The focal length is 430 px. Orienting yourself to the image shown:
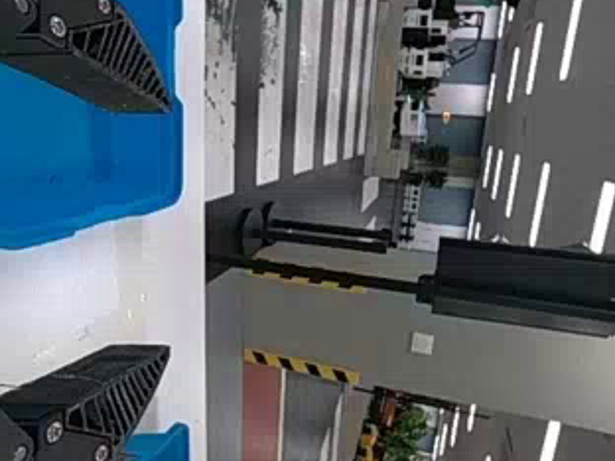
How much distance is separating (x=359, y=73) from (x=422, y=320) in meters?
3.844

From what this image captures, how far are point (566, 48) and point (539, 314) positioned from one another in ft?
17.869

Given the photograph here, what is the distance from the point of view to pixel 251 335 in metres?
2.879

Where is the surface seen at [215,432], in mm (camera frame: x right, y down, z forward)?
(-575, 1274, 2700)

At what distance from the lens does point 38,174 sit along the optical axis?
41.4 cm

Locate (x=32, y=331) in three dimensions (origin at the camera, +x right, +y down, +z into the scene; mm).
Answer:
(-273, 101, 432)

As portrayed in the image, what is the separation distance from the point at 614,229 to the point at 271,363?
10.277 ft

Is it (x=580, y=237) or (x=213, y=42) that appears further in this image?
(x=580, y=237)

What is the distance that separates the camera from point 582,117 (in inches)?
186.44

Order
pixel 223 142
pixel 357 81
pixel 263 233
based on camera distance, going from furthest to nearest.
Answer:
pixel 357 81, pixel 263 233, pixel 223 142

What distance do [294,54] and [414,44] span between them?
21.500ft

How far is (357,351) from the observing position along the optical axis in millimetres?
2669

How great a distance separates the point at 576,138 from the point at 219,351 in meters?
4.656

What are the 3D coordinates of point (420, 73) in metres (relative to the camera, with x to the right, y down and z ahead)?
(2.407, -3.331, 8.932)

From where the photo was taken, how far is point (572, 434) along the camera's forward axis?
372.0 centimetres

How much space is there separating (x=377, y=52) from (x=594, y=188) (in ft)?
12.185

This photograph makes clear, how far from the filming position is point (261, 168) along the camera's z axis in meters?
2.839

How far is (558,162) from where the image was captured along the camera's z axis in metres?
5.340

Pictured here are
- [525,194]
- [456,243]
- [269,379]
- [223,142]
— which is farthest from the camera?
[525,194]

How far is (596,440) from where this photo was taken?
10.793 feet

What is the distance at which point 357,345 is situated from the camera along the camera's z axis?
8.732 ft

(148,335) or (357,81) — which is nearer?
(148,335)

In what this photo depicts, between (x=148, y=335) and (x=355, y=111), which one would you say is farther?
(x=355, y=111)
